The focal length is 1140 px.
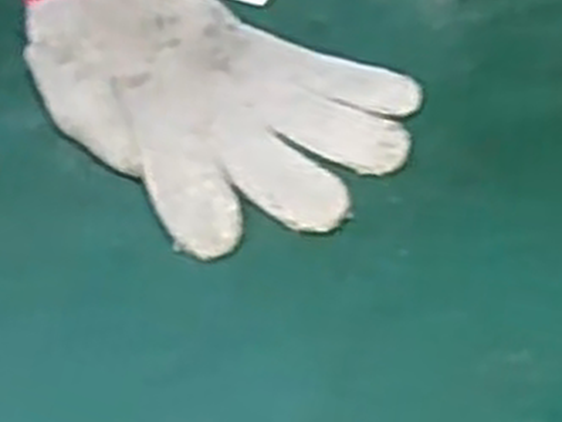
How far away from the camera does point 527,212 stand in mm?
480

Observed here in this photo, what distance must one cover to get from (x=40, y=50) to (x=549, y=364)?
0.897 feet

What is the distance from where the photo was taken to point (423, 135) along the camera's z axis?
511mm

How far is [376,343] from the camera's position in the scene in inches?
17.28

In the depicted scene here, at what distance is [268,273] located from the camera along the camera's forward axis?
1.520ft

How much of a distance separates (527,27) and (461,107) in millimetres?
75

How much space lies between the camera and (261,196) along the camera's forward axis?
48.4 cm

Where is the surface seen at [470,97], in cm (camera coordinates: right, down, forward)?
(8.7, -5.2, 52.7)

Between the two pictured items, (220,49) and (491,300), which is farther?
(220,49)

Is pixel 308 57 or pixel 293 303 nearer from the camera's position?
pixel 293 303

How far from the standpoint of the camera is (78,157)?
50.4cm

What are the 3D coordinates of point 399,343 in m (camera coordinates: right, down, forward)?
(0.045, 0.050, 0.439)

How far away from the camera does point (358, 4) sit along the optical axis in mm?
584

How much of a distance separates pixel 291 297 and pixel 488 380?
3.22 inches

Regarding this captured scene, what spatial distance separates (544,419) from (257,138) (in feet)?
0.568

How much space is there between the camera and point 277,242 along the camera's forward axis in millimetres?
473

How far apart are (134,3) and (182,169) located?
12.1 centimetres

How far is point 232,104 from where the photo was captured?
0.521 meters

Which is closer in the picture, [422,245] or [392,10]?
[422,245]

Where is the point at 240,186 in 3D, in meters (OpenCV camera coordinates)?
(-0.017, -0.010, 0.486)

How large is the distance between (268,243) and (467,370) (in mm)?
96

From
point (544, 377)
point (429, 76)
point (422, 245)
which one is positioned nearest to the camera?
point (544, 377)

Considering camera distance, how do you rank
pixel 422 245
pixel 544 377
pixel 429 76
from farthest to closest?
1. pixel 429 76
2. pixel 422 245
3. pixel 544 377
